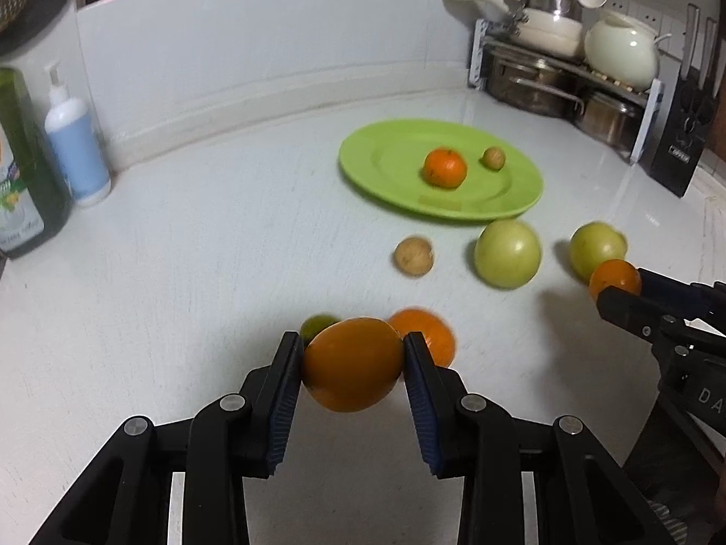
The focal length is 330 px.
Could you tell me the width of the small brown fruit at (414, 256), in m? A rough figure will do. 0.03 meters
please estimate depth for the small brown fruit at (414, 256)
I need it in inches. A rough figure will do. 9 inches
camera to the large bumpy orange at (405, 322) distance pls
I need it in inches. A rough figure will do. 6 inches
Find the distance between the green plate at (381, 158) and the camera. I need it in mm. 353 millimeters
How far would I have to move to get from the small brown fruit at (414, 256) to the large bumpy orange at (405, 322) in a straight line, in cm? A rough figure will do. 7 centimeters
